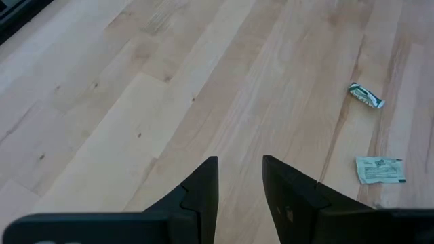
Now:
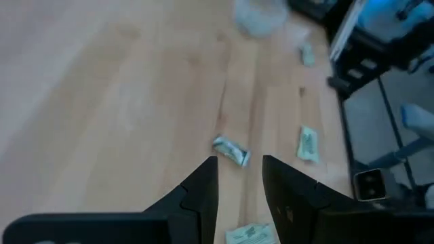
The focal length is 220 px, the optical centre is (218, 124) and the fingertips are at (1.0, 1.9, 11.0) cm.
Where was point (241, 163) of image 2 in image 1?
[375, 106]
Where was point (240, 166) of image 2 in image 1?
[374, 109]
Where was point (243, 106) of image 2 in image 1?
[381, 60]
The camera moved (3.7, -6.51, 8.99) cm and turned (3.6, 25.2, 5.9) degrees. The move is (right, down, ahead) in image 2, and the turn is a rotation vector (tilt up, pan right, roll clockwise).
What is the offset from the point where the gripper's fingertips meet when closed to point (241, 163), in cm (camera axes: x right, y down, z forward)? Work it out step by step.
Match in image 1: (375, 106)
Lens distortion: small
Corrected for the turn = (375, 106) rotated by (-3.6, -25.2, -5.9) degrees = (256, 113)
Parallax in y = 113 - 163 = -50 px
Pixels from centre = 113 - 124 = -11 px
Depth = (focal length × move down - pixels from centre × move ahead) / parallax = (220 × (-6.51) - (-11) × 8.99) / (-50) = (-1432.2 - (-98.89)) / (-50) = -1333.31 / (-50) = 26.7 cm
Right of the camera = (x - centre x) × depth / focal length = (241 - 218) × 26.7 / 220 = 2.8 cm
Down from the camera = (y - centre y) × depth / focal length = (163 - 124) × 26.7 / 220 = 4.7 cm
Offset = (right, down, depth) - fingertips = (2.8, 4.7, 26.7) - (1.0, 1.9, 11.0) = (1.8, 2.8, 15.7) cm
Would the fingertips close on that exact spot? no
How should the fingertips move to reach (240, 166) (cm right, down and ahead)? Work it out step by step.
Match in image 1: (374, 109)
Lens distortion: small
Corrected for the turn = (374, 109) rotated by (-3.6, -25.2, -5.9) degrees = (256, 116)
Parallax in y = 116 - 166 = -50 px
Pixels from centre = 116 - 124 = -8 px
Depth = (focal length × move down - pixels from centre × move ahead) / parallax = (220 × (-6.51) - (-8) × 8.99) / (-50) = (-1432.2 - (-71.92)) / (-50) = -1360.28 / (-50) = 27.2 cm
Right of the camera = (x - centre x) × depth / focal length = (240 - 218) × 27.2 / 220 = 2.7 cm
Down from the camera = (y - centre y) × depth / focal length = (166 - 124) × 27.2 / 220 = 5.2 cm
Offset = (right, down, depth) - fingertips = (2.7, 5.2, 27.2) - (1.0, 1.9, 11.0) = (1.7, 3.3, 16.2) cm
Would the fingertips close on that exact spot? no
